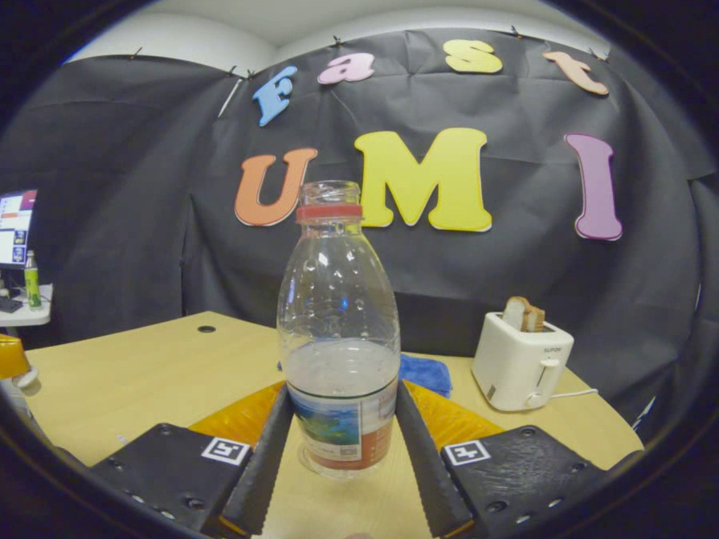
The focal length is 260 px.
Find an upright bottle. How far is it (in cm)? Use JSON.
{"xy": [339, 336], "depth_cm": 10.3}
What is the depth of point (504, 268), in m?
0.528
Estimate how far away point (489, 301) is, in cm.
55.0
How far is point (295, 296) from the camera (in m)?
0.108
